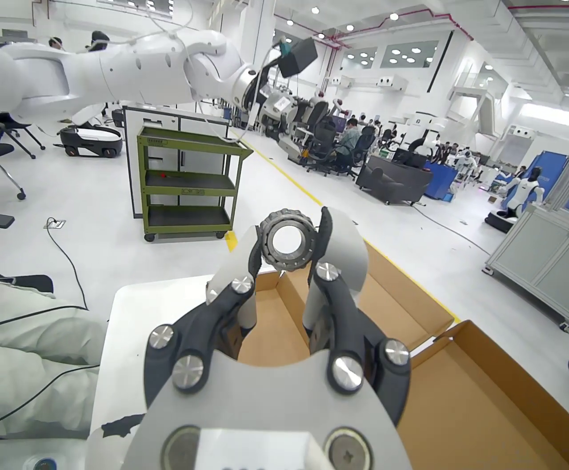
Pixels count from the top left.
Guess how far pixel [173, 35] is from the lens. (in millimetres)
337 millimetres, roughly.

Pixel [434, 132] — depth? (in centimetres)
Roughly 300.3 centimetres from the viewpoint.

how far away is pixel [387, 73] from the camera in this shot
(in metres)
The depth is 5.435 metres.

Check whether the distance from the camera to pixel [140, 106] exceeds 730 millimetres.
Yes

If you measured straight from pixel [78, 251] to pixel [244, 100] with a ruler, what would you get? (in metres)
Somewhere around 1.646 metres.

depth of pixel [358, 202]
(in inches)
Around 124.7 inches.

